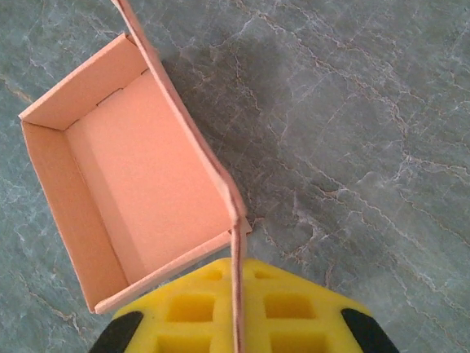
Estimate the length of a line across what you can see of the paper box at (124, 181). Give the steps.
Real span ≈ 14.8 cm
Endpoints: (65, 78), (177, 273)
Span in pixels = sqrt((177 - 65)^2 + (273 - 78)^2) = 225 px
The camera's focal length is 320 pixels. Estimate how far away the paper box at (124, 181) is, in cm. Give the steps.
Depth = focal length * real span / span in pixels = 320 * 14.8 / 225 = 21.0 cm
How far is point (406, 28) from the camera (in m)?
0.208
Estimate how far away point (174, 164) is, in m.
0.232
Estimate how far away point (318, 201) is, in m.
0.208
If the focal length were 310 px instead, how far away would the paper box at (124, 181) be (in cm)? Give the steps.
Depth = focal length * real span / span in pixels = 310 * 14.8 / 225 = 20.4 cm
